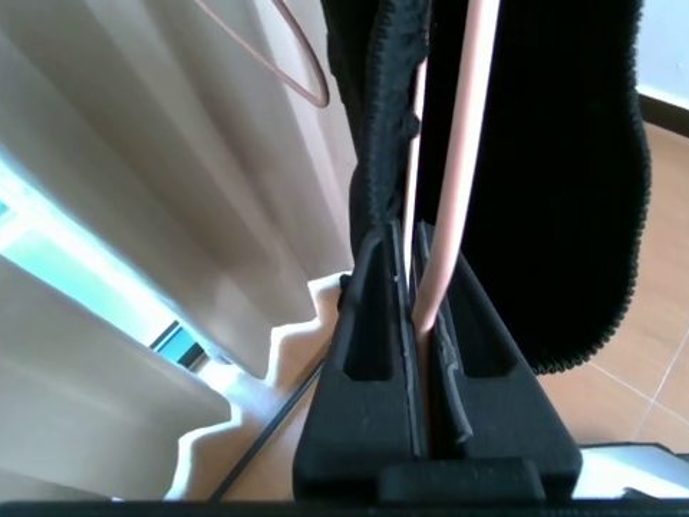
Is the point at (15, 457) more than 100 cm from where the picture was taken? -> nope
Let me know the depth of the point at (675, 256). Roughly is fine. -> 116 cm
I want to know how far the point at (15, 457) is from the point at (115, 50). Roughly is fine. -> 63 cm
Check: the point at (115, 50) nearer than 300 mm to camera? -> nope
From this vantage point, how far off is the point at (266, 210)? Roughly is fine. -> 100 cm
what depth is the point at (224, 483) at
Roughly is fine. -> 110 cm
